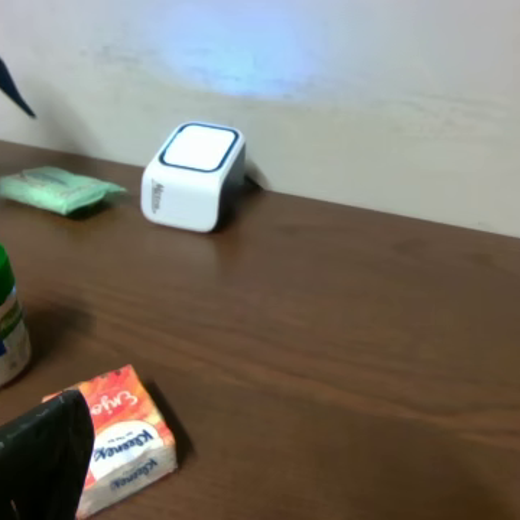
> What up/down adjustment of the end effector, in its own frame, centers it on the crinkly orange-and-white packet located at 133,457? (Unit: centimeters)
down 11.9 centimeters
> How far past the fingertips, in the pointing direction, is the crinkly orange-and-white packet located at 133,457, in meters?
0.100 meters
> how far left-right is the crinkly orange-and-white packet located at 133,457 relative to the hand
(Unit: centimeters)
left 9.7 centimeters
